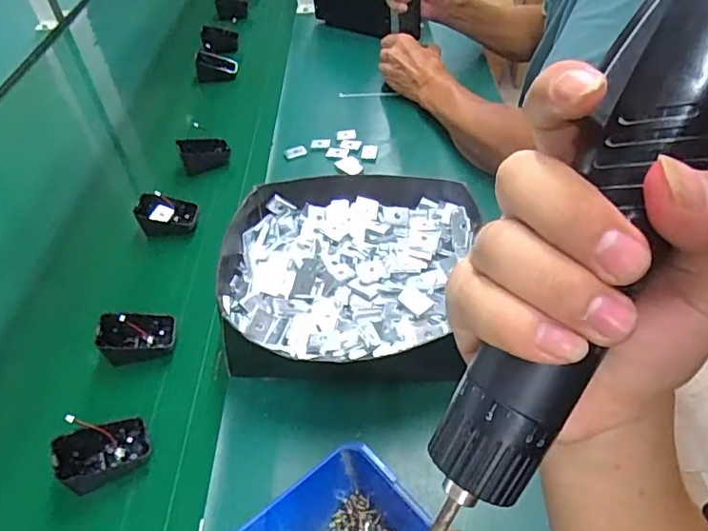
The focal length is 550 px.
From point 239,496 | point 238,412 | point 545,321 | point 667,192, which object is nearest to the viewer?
point 667,192

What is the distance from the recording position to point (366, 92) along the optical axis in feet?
2.906

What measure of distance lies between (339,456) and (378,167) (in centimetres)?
42.4

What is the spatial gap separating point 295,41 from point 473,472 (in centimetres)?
104.6

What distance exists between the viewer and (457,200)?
22.16 inches

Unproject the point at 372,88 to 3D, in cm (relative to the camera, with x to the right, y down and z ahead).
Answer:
(3.1, -28.7, 89.4)

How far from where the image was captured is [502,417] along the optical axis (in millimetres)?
165

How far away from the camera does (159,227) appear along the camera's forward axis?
663 millimetres

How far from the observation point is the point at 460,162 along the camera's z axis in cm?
72.6

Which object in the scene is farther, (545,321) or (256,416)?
(256,416)

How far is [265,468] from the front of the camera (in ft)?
1.507

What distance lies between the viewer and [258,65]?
102.2 centimetres

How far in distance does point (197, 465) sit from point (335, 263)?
0.225 m

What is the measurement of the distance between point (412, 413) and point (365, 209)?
0.711ft

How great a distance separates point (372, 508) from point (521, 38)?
81.4 centimetres

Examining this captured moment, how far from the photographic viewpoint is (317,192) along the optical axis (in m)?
0.597

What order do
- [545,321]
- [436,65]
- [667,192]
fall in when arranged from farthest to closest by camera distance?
1. [436,65]
2. [545,321]
3. [667,192]

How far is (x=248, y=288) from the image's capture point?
520 millimetres

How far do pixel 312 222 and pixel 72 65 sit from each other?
0.923 meters

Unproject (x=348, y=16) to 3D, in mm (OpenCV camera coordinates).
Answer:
(-9, -462, 1022)

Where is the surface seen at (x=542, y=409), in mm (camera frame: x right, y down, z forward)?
(57, 43, 163)

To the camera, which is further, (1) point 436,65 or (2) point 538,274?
(1) point 436,65

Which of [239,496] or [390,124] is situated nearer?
[239,496]
